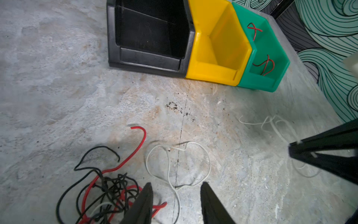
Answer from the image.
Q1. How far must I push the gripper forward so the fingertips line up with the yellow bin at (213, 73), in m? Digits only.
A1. 0.180

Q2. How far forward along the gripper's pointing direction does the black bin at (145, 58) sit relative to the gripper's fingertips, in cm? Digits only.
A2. 14.4

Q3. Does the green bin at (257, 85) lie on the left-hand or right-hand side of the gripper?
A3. right

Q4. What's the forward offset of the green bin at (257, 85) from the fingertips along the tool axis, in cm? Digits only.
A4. 21.4

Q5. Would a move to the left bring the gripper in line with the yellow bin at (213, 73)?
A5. No.

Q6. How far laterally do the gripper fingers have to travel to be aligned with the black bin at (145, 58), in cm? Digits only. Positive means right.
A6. -4.4

